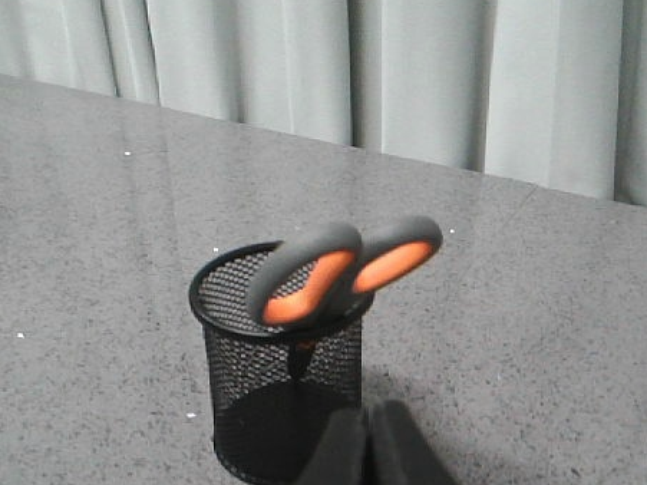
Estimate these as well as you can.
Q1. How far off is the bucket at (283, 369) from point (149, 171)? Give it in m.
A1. 0.444 meters

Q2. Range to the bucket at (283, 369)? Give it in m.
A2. 0.328 meters

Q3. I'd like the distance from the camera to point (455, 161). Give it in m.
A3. 0.746 meters

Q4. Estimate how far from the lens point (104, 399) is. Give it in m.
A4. 0.416 meters

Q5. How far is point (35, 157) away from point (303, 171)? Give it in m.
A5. 0.280 meters

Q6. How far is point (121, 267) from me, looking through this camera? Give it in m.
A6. 0.553 meters

